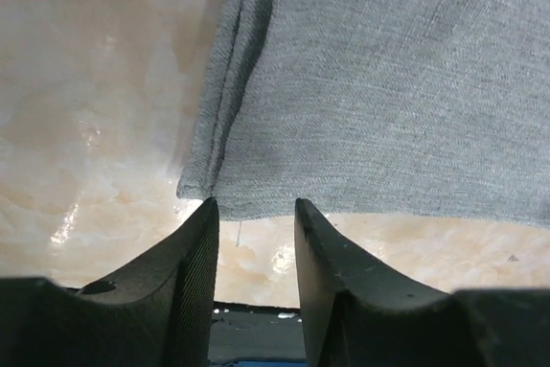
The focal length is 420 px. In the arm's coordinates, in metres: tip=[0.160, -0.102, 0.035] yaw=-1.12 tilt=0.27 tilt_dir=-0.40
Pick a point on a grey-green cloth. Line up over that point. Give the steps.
Grey-green cloth: at (431, 74)
Spot straight below the gripper: (245, 167)
Offset right in the image ≈ 0.071 m
Offset up in the image ≈ 0.036 m
Image right, in the arm's axes = (cos(yaw), sin(yaw)) = (cos(-1.12), sin(-1.12)) = (0.436, -0.900)
Image up, in the arm's axes = (-sin(yaw), cos(yaw)) = (0.900, 0.436)
Move = offset right × image right + offset up × image up = 0.071 × (0.436, -0.900) + 0.036 × (0.900, 0.436) = (0.063, -0.048) m
New position = tip + move = (0.160, -0.102) + (0.063, -0.048) = (0.223, -0.150) m
Distance to move = √(0.063² + (-0.048)²) = 0.079 m
Lined up already (within 0.02 m)? 0.079 ≥ 0.02, so no
